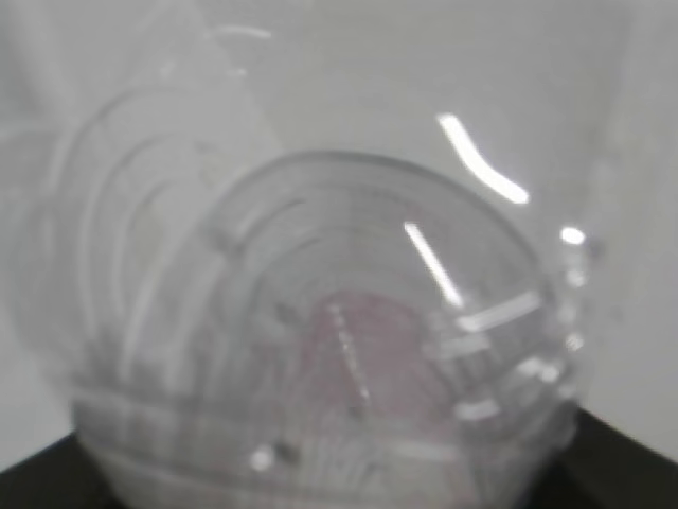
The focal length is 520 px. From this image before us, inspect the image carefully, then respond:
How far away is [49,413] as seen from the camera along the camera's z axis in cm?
31.3

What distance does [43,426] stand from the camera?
30.8 centimetres

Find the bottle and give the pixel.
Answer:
(318, 339)

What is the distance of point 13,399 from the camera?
11.42 inches
